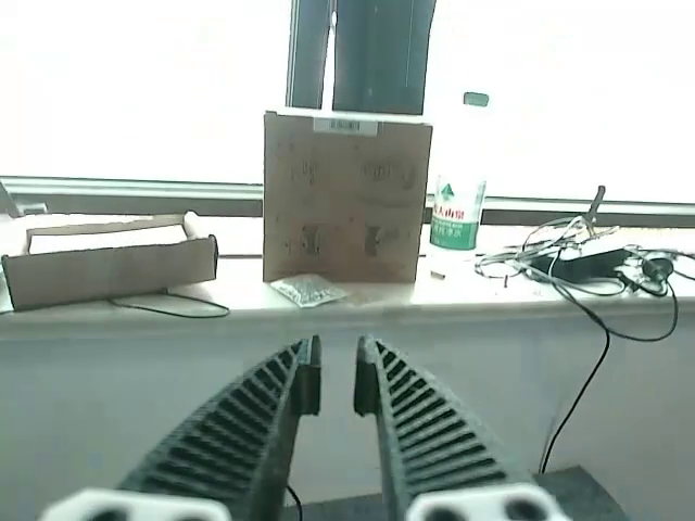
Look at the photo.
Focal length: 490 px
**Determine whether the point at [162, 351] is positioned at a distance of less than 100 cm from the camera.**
Yes

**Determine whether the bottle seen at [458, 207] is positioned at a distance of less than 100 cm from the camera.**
Yes

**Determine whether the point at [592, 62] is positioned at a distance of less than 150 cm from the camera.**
Yes

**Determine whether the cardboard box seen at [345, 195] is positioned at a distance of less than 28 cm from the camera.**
No

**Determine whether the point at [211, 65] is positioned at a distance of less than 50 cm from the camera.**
No

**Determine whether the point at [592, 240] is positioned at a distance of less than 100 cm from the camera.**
Yes

